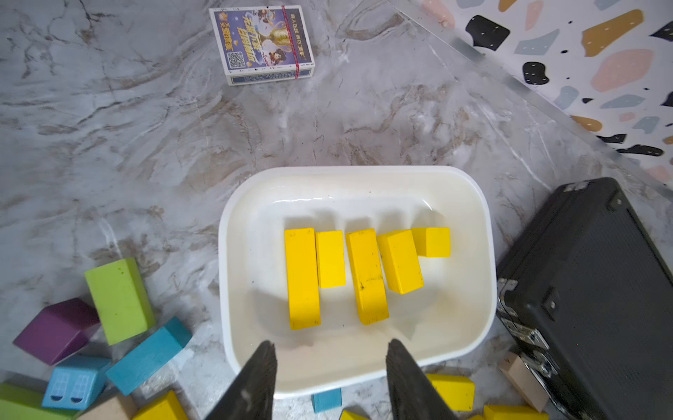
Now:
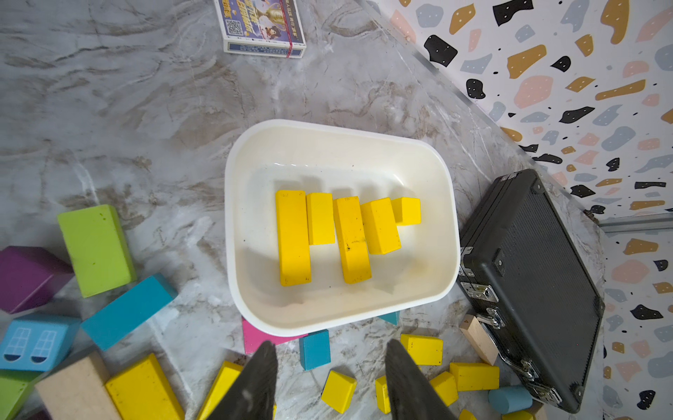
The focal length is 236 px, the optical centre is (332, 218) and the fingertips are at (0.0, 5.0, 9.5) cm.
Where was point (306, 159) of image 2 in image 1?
[316, 193]
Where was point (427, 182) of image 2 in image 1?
[459, 207]
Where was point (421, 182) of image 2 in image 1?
[452, 207]
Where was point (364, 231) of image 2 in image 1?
[381, 266]
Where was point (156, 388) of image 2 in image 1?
out of view
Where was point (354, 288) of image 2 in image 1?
[369, 328]
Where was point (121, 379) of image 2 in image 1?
[144, 416]
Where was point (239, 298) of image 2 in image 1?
[231, 352]
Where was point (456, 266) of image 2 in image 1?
[492, 306]
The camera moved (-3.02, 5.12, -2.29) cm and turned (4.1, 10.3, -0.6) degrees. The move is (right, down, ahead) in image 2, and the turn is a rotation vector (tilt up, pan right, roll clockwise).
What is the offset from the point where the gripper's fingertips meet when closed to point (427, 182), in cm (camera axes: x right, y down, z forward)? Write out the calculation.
Match in image 1: (459, 207)
Lens distortion: small
With the camera's turn undone = (459, 207) rotated by (-4.1, -10.3, 0.6) degrees = (409, 225)
Shift in y = 225 - 182 = 43 px
Pixels from centre = 225 - 218 = 7 px
Depth = (focal length * move down - pixels from centre * move ahead) / shift = (236 * 5.12 - 7 * (-2.29)) / 43 = (1208.32 - (-16.03)) / 43 = 1224.35 / 43 = 28.5 cm
Right of the camera: about 11.5 cm
Down from the camera: about -4.1 cm
Offset = (right, down, depth) - fingertips = (11.5, -4.1, 28.5) - (0.0, 5.0, 9.5) = (11.5, -9.1, 19.0) cm
Would closing now pinch that exact spot? no
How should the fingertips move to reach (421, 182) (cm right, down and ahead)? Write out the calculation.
Match in image 1: (452, 207)
Lens distortion: small
With the camera's turn undone = (452, 207) rotated by (-4.1, -10.3, 0.6) degrees = (403, 225)
Shift in y = 225 - 182 = 43 px
Pixels from centre = 225 - 218 = 7 px
Depth = (focal length * move down - pixels from centre * move ahead) / shift = (236 * 5.12 - 7 * (-2.29)) / 43 = (1208.32 - (-16.03)) / 43 = 1224.35 / 43 = 28.5 cm
Right of the camera: about 10.8 cm
Down from the camera: about -4.1 cm
Offset = (right, down, depth) - fingertips = (10.8, -4.1, 28.5) - (0.0, 5.0, 9.5) = (10.8, -9.1, 19.0) cm
Would closing now pinch that exact spot? no
